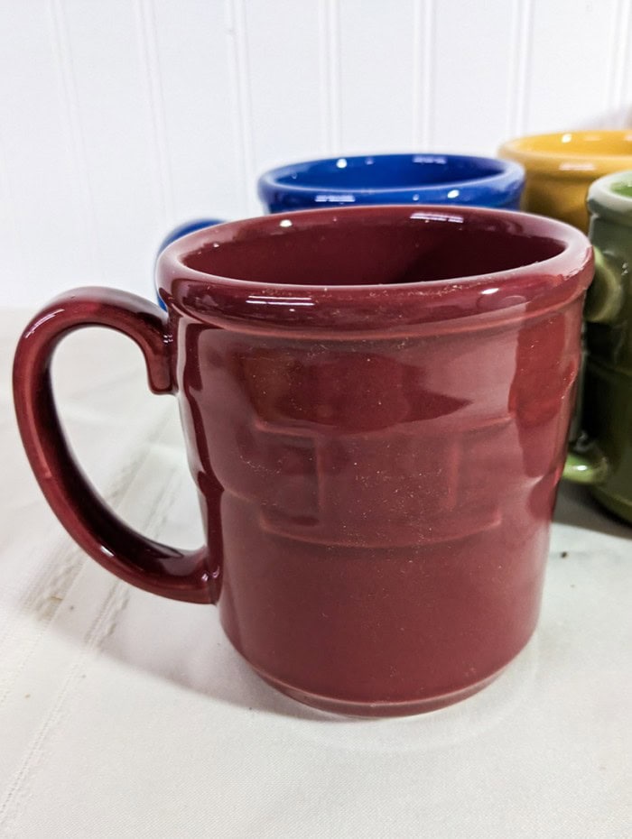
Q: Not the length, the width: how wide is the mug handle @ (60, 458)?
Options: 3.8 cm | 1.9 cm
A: 3.8 cm
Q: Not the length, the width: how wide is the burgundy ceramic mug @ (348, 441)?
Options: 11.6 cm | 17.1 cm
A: 11.6 cm
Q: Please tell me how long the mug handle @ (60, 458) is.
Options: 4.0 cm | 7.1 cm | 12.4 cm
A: 7.1 cm
